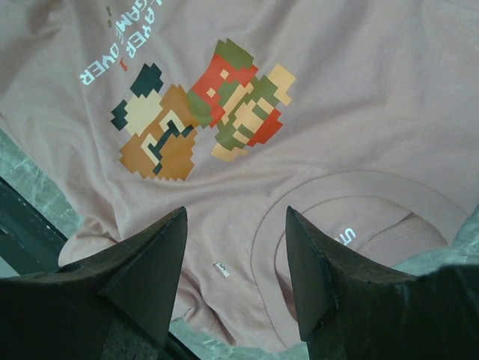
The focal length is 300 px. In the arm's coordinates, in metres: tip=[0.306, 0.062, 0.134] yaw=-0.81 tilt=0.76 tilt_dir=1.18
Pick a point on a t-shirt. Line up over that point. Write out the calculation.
T-shirt: pixel (235, 112)
Going straight down, the gripper lands at: (291, 173)
Offset right in the image ≈ -0.050 m
Offset up in the image ≈ 0.053 m
Image right, in the arm's axes = (cos(yaw), sin(yaw)) = (cos(-0.81), sin(-0.81)) = (0.689, -0.724)
Image up, in the arm's axes = (-sin(yaw), cos(yaw)) = (0.724, 0.689)
Move = offset right × image right + offset up × image up = -0.050 × (0.689, -0.724) + 0.053 × (0.724, 0.689) = (0.004, 0.073) m
New position = tip + move = (0.306, 0.062) + (0.004, 0.073) = (0.310, 0.135) m
Distance to move = √(0.004² + 0.073²) = 0.073 m
Lined up before moving (within 0.02 m)? 0.073 ≥ 0.02, so no
